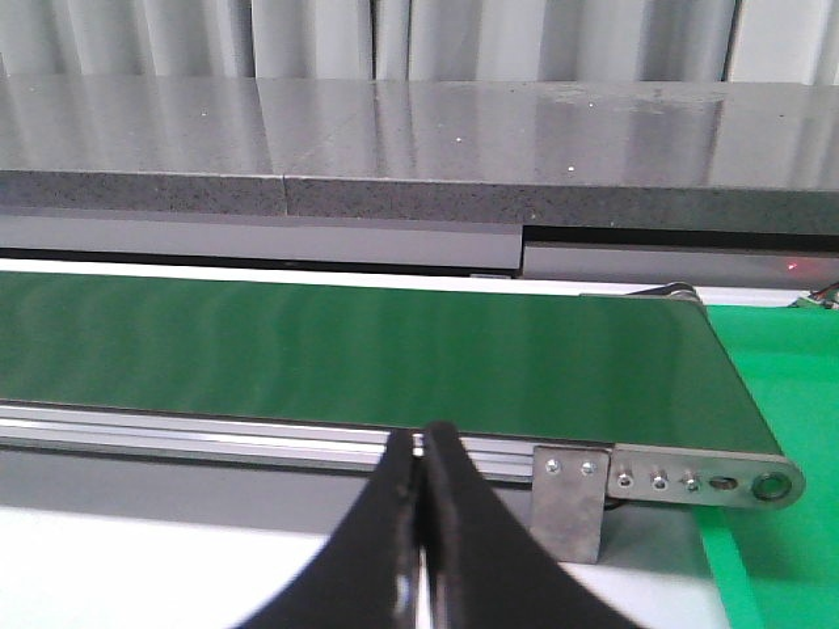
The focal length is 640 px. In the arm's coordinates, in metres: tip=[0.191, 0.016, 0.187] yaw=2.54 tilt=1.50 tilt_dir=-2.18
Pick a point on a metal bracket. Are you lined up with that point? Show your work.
Metal bracket: pixel (569, 475)
Where the gripper would land if lowered vertically: below the image
Offset right in the image ≈ 0.069 m
Offset up in the image ≈ 0.145 m
Image right, in the arm's axes = (cos(yaw), sin(yaw)) = (cos(2.54), sin(2.54)) = (-0.824, 0.566)
Image up, in the arm's axes = (-sin(yaw), cos(yaw)) = (-0.566, -0.824)
Move = offset right × image right + offset up × image up = 0.069 × (-0.824, 0.566) + 0.145 × (-0.566, -0.824) = (-0.139, -0.080) m
Goal = tip + move = (0.191, 0.016) + (-0.139, -0.080) = (0.052, -0.064) m
Length of the move = √((-0.139)² + (-0.080)²) = 0.160 m
Lined up (within 0.02 m)? 0.160 ≥ 0.02, so no
